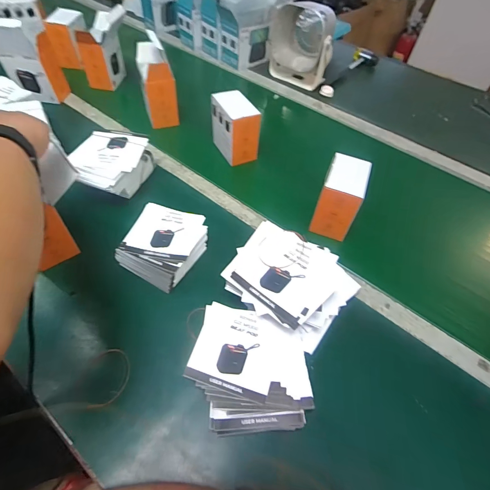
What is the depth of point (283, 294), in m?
0.408
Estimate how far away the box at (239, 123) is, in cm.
66.4
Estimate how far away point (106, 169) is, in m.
0.539
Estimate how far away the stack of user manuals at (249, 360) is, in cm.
40.1
